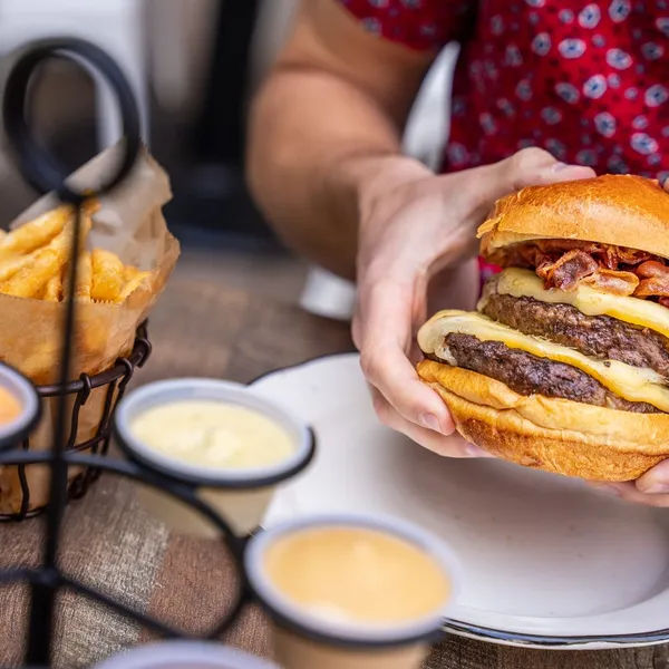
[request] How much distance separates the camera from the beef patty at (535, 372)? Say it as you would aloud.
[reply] six hundred thirty-nine millimetres
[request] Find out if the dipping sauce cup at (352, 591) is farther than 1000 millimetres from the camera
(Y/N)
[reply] N
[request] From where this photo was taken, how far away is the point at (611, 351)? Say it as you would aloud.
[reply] six hundred forty-two millimetres
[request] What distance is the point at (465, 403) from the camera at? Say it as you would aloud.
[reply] six hundred fifty-one millimetres
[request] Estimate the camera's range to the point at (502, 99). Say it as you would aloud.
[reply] eight hundred fifty millimetres
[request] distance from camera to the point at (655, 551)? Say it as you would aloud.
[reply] six hundred sixty-six millimetres
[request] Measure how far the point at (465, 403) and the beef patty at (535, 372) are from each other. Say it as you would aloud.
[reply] thirty-six millimetres
